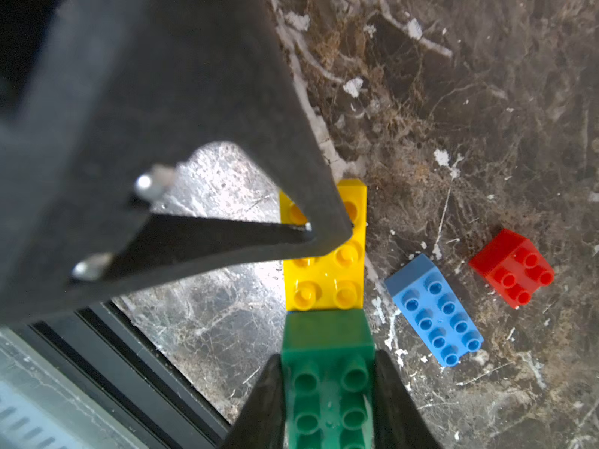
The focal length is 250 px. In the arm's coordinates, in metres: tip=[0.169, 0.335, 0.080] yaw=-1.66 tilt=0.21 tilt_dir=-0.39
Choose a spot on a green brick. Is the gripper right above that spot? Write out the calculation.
Green brick: pixel (328, 381)
Where the gripper would land: (330, 367)
Gap right in the picture ≈ -0.001 m
Gap up in the picture ≈ 0.004 m
Picture right, in the arm's axes = (cos(yaw), sin(yaw)) = (cos(-1.66), sin(-1.66)) = (-0.089, -0.996)
Picture up, in the arm's axes = (-sin(yaw), cos(yaw)) = (0.996, -0.089)
Move = gap right × picture right + gap up × picture up = -0.001 × (-0.089, -0.996) + 0.004 × (0.996, -0.089) = (0.004, 0.001) m
New position = tip + move = (0.169, 0.335) + (0.004, 0.001) = (0.173, 0.336) m
Distance to move = √(0.004² + 0.001²) = 0.004 m
Lined up (within 0.02 m)? 0.004 < 0.02, so yes
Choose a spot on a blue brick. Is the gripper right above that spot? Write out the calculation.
Blue brick: pixel (433, 310)
Where the gripper would land: (330, 367)
Gap right in the picture ≈ 0.066 m
Gap up in the picture ≈ -0.013 m, ignoring height (the point only appears above the landing spot because of the viewpoint)
Picture right, in the arm's axes = (cos(yaw), sin(yaw)) = (cos(-1.66), sin(-1.66)) = (-0.089, -0.996)
Picture up, in the arm's axes = (-sin(yaw), cos(yaw)) = (0.996, -0.089)
Move = gap right × picture right + gap up × picture up = 0.066 × (-0.089, -0.996) + (-0.013) × (0.996, -0.089) = (-0.019, -0.065) m
New position = tip + move = (0.169, 0.335) + (-0.019, -0.065) = (0.150, 0.270) m
Distance to move = √((-0.019)² + (-0.065)²) = 0.068 m
Lined up (within 0.02 m)? 0.068 ≥ 0.02, so no
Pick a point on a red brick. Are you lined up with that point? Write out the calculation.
Red brick: pixel (513, 268)
Where the gripper would land: (330, 367)
Gap right in the picture ≈ 0.112 m
Gap up in the picture ≈ 0.012 m
Picture right, in the arm's axes = (cos(yaw), sin(yaw)) = (cos(-1.66), sin(-1.66)) = (-0.089, -0.996)
Picture up, in the arm's axes = (-sin(yaw), cos(yaw)) = (0.996, -0.089)
Move = gap right × picture right + gap up × picture up = 0.112 × (-0.089, -0.996) + 0.012 × (0.996, -0.089) = (0.002, -0.113) m
New position = tip + move = (0.169, 0.335) + (0.002, -0.113) = (0.171, 0.222) m
Distance to move = √(0.002² + (-0.113)²) = 0.113 m
Lined up (within 0.02 m)? 0.113 ≥ 0.02, so no
